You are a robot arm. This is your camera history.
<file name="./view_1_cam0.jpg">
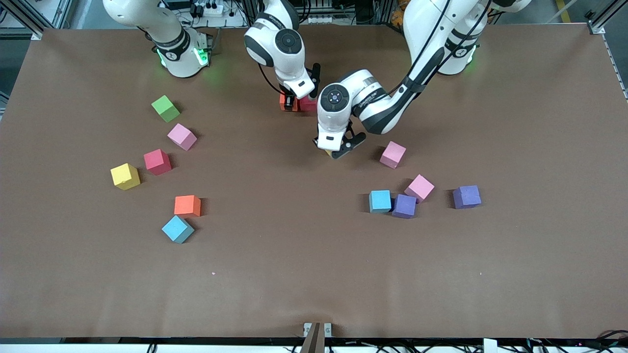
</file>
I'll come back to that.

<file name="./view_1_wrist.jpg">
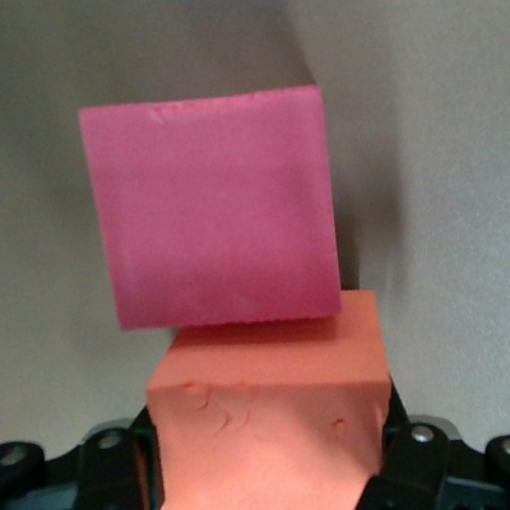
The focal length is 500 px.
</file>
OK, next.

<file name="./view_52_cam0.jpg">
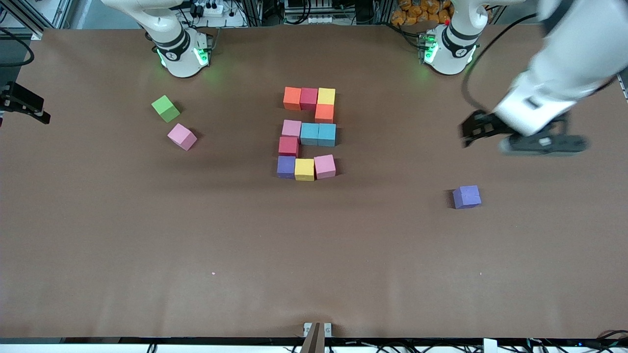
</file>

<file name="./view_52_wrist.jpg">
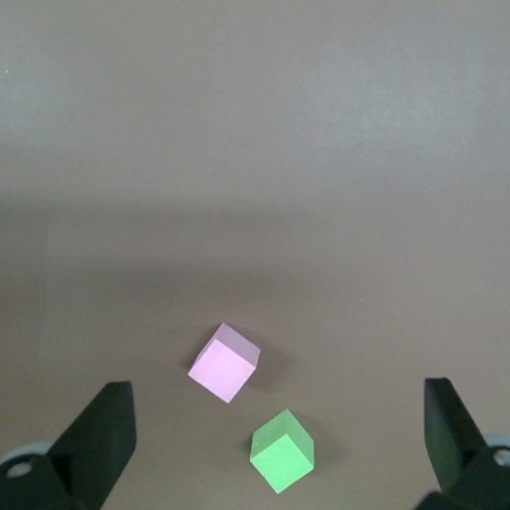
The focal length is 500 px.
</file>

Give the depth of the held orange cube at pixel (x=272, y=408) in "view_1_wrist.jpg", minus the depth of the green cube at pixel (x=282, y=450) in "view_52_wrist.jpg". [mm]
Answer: -502
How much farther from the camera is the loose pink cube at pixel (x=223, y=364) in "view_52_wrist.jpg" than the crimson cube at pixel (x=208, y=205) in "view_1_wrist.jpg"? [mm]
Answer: 483
